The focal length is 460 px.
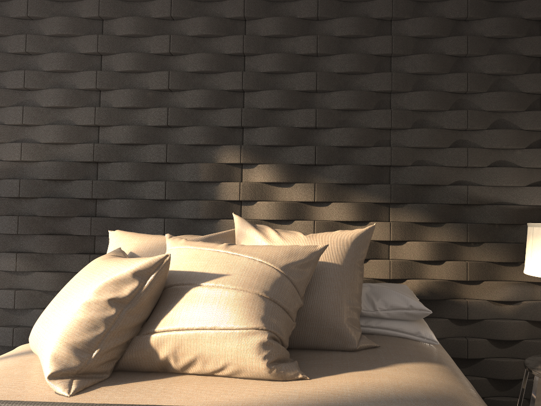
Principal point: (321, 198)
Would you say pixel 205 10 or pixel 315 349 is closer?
pixel 315 349

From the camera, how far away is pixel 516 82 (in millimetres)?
2476

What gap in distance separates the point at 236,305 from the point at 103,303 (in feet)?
1.28

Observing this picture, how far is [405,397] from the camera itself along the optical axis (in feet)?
4.24

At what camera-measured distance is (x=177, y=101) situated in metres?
2.54

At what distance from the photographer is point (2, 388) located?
4.29 feet

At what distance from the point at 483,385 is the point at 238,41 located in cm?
223

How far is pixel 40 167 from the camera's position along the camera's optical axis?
2534 millimetres

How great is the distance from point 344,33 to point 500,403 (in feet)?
6.86

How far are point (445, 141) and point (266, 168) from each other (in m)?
0.96

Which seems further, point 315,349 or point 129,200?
point 129,200

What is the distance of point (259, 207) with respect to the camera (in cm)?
248

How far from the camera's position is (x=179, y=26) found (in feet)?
8.41

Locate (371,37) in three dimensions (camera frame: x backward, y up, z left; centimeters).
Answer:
(-251, 87, -27)

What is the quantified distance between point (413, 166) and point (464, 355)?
3.32 ft

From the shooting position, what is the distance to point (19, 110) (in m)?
2.53

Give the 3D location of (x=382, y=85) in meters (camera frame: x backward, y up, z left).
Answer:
(-2.48, 0.60, -0.33)

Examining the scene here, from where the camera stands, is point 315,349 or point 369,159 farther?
point 369,159

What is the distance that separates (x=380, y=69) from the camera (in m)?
2.51

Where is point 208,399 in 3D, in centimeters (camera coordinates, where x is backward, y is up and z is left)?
(-125, -54, 30)

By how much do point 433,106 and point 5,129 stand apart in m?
2.33
